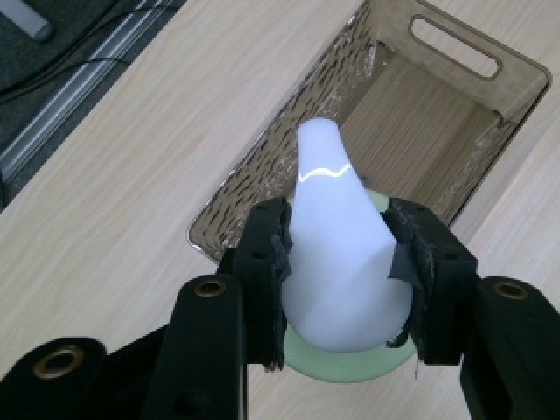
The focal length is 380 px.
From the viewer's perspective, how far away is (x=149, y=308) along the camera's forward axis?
36.0cm

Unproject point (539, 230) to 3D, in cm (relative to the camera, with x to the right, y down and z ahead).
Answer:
(23.0, 1.8, 32.0)

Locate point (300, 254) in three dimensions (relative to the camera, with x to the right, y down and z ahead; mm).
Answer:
(5, 12, 98)

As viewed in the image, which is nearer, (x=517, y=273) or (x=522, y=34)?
(x=517, y=273)

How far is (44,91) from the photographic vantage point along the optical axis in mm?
1153

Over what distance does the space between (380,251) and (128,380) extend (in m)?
0.060

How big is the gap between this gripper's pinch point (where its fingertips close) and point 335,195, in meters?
0.012

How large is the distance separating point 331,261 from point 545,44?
15.43 inches

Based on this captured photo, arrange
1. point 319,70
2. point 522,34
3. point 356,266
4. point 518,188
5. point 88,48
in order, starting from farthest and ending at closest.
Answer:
point 88,48 > point 522,34 > point 518,188 > point 319,70 > point 356,266

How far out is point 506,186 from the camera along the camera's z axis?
330 millimetres

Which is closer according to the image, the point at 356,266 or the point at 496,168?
the point at 356,266

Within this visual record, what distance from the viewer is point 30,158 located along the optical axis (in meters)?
1.120

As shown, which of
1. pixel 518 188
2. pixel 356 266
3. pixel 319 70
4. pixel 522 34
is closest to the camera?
pixel 356 266

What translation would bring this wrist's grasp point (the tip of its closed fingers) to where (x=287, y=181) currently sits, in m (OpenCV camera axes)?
(-0.009, -0.035, 0.249)

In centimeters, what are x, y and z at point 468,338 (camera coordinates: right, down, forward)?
(3.8, 2.6, 7.5)

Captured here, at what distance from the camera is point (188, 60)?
0.401 meters

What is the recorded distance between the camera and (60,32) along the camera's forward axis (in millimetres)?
1182

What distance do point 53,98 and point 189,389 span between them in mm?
1317

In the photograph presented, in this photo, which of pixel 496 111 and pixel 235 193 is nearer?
pixel 235 193

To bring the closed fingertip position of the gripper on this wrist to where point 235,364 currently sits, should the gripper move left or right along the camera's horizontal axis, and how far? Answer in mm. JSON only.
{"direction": "left", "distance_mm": 23}

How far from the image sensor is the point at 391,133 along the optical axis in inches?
13.92

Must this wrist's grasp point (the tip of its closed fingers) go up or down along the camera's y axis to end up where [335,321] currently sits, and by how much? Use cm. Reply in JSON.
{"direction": "down", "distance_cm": 1.9}

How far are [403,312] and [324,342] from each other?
0.021m

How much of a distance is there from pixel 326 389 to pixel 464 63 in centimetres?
32.7

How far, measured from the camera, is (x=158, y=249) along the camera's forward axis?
0.370 metres

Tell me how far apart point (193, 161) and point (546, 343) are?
1.167ft

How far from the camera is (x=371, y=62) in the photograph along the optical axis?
1.206 ft
